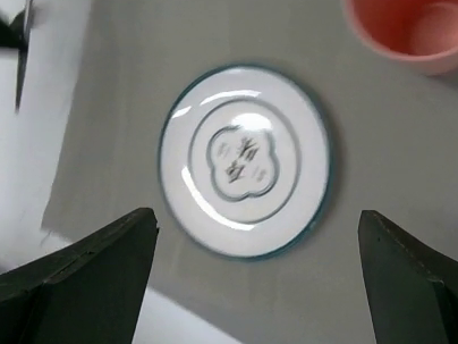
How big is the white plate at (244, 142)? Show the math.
Physical size ≈ 17.5 cm
Edges: (244, 66), (244, 257)
Apparent size = 257 − 66 = 191 px
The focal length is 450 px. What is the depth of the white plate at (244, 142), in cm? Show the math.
Depth = focal length × physical size / apparent size = 450 × 17.5 / 191 = 41.2 cm
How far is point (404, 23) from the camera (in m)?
0.346
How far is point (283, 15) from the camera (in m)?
0.404
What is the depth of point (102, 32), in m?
0.497
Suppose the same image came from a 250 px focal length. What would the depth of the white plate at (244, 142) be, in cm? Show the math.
Depth = focal length × physical size / apparent size = 250 × 17.5 / 191 = 22.9 cm
